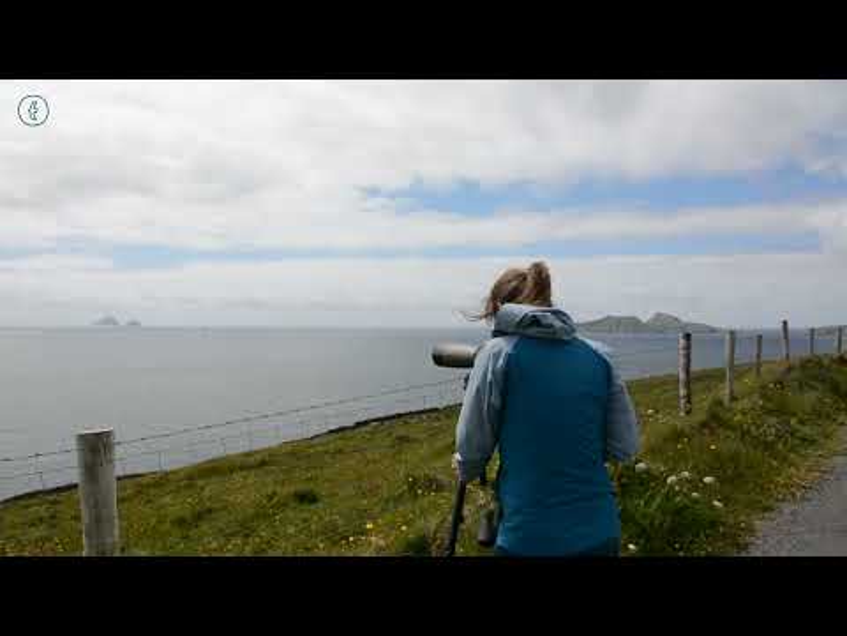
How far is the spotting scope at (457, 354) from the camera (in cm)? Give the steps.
Edges: (431, 353), (476, 356)
Actual size ≈ 21.5 cm
Size in the image = √((476 - 431)² + (356 - 353)²) = 45 px
Focal length ≈ 700 px
Distance = focal length × actual size / size in the image = 700 × 21.5 / 45 = 334.4 cm
